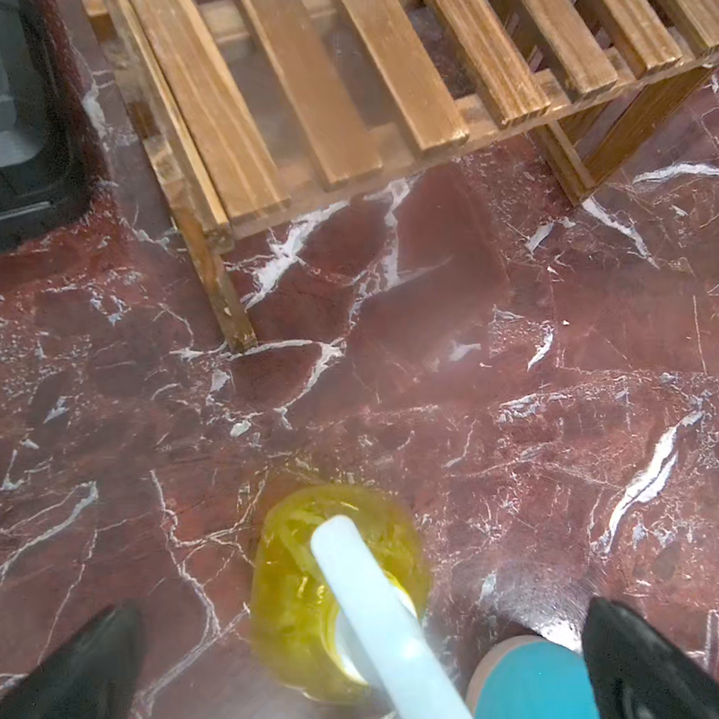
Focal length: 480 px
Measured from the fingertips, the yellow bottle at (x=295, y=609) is 97 mm away.
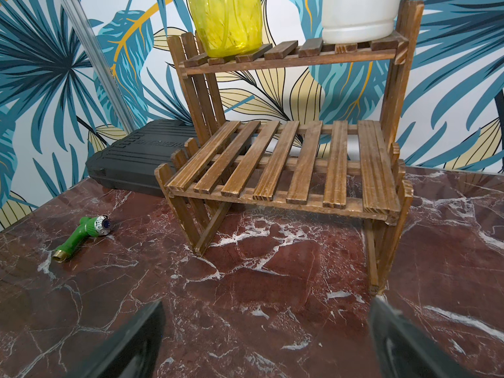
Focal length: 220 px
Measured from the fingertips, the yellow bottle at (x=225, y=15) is 300 mm away.
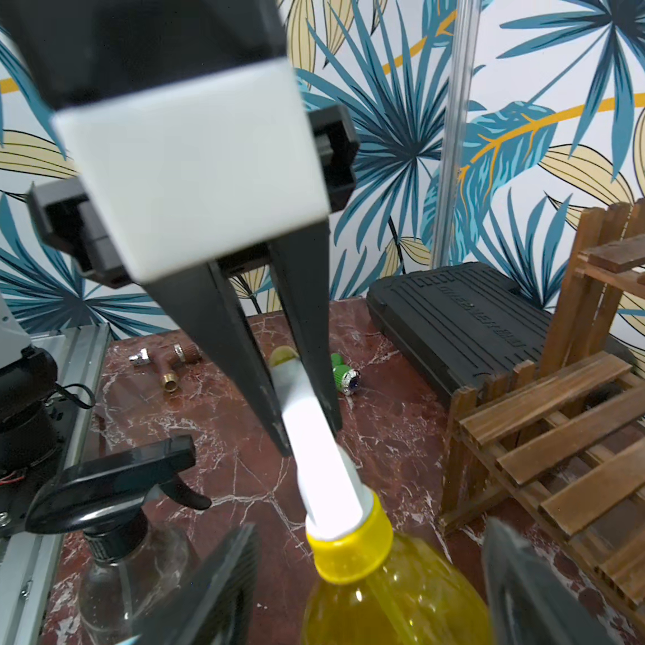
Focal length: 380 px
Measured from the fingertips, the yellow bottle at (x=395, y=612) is 59 mm away.
